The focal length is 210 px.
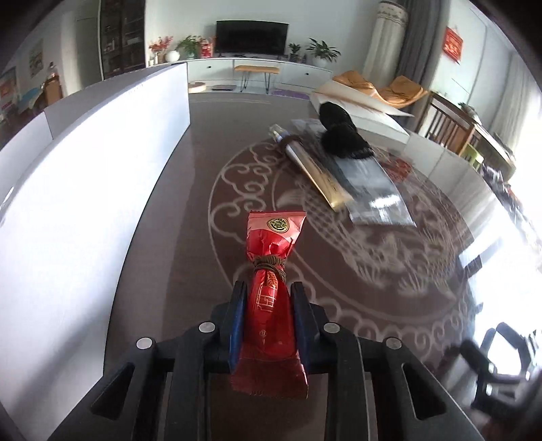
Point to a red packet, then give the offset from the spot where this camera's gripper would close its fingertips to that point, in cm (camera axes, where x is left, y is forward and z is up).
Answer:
(269, 305), offset (-0.1, -3.5, 0.1)

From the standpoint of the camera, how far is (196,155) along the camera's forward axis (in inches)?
8.14

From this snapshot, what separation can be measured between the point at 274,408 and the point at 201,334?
0.07 m

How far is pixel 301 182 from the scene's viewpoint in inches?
7.71

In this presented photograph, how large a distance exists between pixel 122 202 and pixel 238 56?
287.4 cm

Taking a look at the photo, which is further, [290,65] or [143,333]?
[290,65]

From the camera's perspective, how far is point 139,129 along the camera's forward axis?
12.2cm

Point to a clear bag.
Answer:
(373, 190)

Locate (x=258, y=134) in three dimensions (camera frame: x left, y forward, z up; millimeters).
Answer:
(11, 249, 129)

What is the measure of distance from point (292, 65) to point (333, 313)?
9.010ft

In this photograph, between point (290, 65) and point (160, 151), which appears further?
point (290, 65)

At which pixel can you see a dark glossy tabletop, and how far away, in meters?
[190, 190], 0.173 meters

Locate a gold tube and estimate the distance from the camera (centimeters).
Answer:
(318, 173), 19.1 centimeters

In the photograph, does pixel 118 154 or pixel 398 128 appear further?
pixel 398 128

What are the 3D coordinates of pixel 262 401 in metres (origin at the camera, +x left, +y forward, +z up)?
(0.003, 0.086, -0.090)

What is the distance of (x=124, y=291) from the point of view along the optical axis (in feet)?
0.36

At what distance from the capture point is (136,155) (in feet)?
0.41

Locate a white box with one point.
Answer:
[85, 176]

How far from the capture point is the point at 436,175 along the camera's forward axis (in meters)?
0.28

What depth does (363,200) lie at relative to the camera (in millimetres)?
184

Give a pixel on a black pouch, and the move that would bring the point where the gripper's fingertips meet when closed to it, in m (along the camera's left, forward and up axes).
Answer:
[342, 136], offset (-0.080, 0.062, 0.139)

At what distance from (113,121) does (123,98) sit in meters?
0.02

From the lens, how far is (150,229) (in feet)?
0.47
